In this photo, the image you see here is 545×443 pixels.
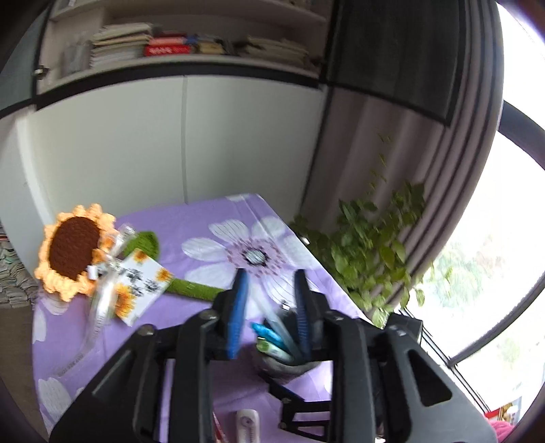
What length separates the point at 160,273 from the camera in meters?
0.28

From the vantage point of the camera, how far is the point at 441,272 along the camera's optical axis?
64.2cm

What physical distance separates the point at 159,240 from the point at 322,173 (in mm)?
748

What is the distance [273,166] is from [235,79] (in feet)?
1.24

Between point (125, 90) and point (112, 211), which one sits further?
point (112, 211)

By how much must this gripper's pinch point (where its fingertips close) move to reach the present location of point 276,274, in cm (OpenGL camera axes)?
(0.5, -5.6, -22.9)

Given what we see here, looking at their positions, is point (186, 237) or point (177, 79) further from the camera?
point (177, 79)

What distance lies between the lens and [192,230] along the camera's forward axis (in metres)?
0.41

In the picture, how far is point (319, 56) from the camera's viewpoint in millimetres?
617

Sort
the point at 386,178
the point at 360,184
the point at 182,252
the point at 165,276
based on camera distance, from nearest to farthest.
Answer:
the point at 165,276, the point at 182,252, the point at 386,178, the point at 360,184

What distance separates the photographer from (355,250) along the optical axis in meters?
0.61

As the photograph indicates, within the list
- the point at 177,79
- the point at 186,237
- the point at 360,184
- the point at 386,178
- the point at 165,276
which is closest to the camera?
the point at 165,276

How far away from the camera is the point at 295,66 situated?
0.68 m

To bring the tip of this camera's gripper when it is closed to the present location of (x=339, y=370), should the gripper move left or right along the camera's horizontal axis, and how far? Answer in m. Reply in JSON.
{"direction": "right", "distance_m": 0.021}

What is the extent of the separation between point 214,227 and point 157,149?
13.24 inches

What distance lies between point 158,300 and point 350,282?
523 millimetres

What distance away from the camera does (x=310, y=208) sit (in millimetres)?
1031

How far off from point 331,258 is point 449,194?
1.415 feet

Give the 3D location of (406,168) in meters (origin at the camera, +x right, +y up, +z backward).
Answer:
(0.448, 0.183, -0.587)

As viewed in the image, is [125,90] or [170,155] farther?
[170,155]

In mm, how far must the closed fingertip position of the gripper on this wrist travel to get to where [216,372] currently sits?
187

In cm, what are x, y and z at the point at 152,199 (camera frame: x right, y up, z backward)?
(-40.8, 7.8, -61.6)

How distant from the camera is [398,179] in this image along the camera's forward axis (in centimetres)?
61.8

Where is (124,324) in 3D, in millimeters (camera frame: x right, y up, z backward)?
(-219, -150, -222)

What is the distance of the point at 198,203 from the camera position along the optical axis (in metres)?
0.49

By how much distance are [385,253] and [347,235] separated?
0.16 meters

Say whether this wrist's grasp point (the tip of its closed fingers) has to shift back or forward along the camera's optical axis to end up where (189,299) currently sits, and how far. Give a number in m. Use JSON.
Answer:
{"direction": "forward", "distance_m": 0.158}
